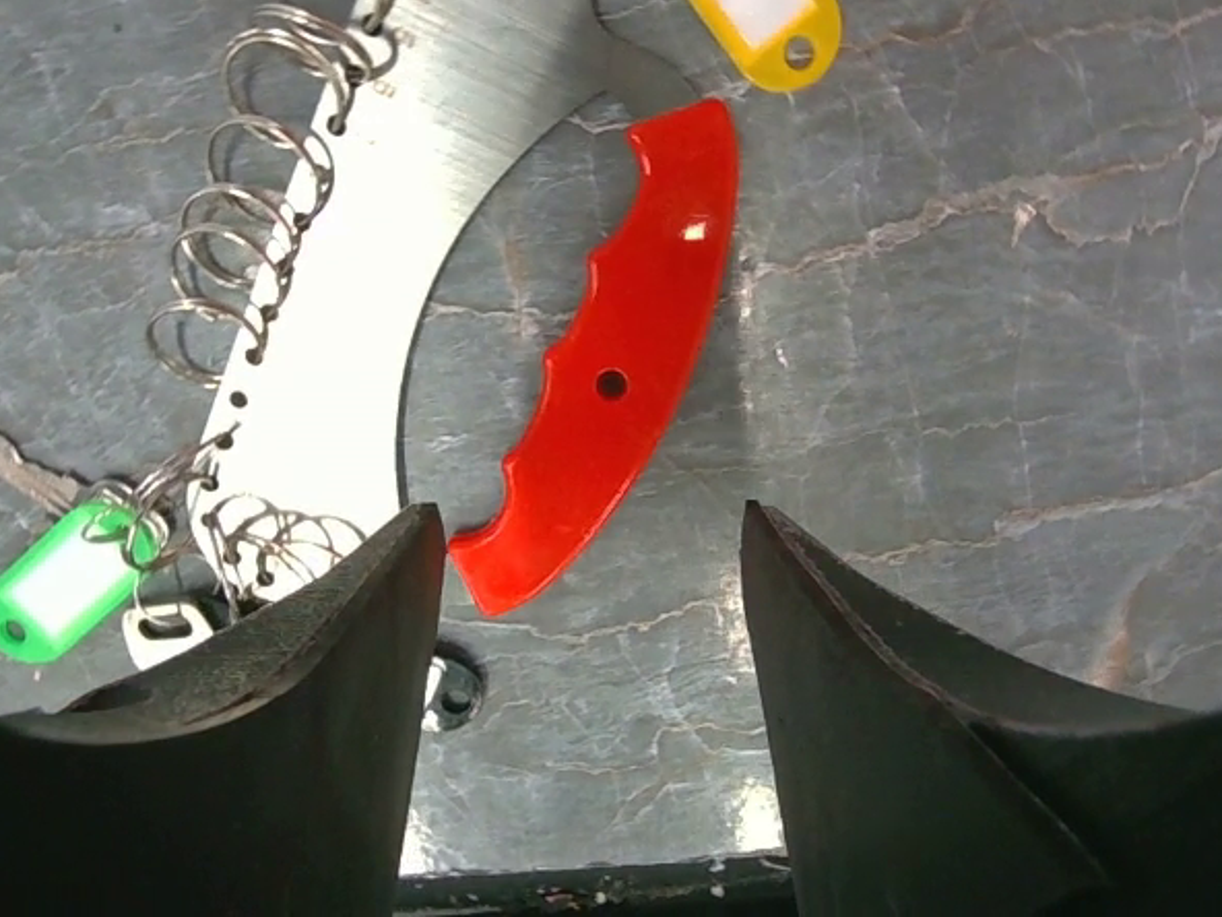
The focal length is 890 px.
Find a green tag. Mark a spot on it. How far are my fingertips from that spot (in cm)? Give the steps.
Where the fingertips would meet: at (591, 529), depth ~ 14.9 cm
Green tag: at (69, 581), depth ~ 19.9 cm
Forward = object depth - fingertip depth = 19.9 - 14.9 = 5.0 cm
Right of the fingertips ~ -11.8 cm
Down from the fingertips ~ 1.8 cm
Distance = sqrt(forward**2 + right**2 + down**2) = sqrt(5.0**2 + (-11.8)**2 + 1.8**2) = 12.9 cm
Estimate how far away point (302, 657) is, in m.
0.09
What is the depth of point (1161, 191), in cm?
17.9
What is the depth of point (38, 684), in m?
0.21
